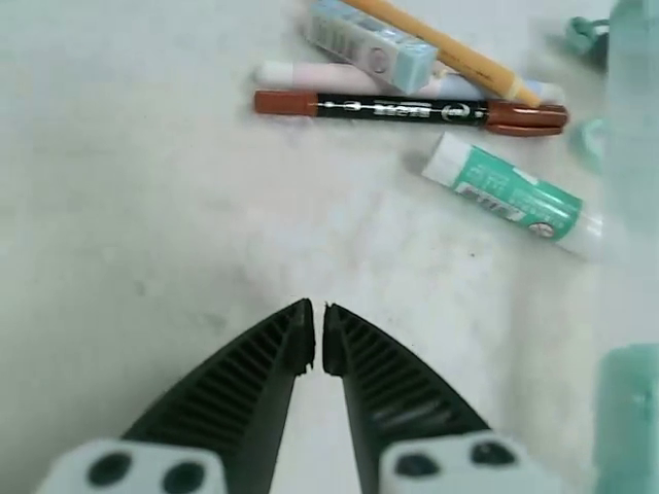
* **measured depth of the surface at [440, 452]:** 0.076 m
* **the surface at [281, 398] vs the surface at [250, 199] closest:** the surface at [281, 398]
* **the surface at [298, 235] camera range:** 0.171 m
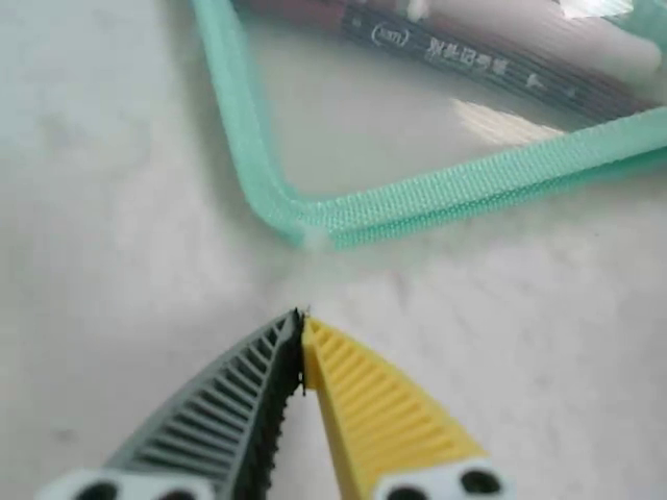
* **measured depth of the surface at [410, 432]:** 0.091 m
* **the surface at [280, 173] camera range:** 0.172 m
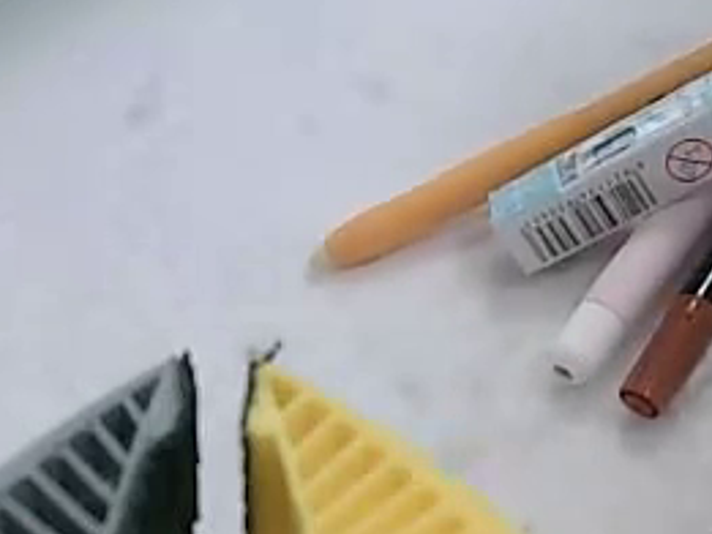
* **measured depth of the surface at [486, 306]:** 0.270 m
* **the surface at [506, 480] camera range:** 0.239 m
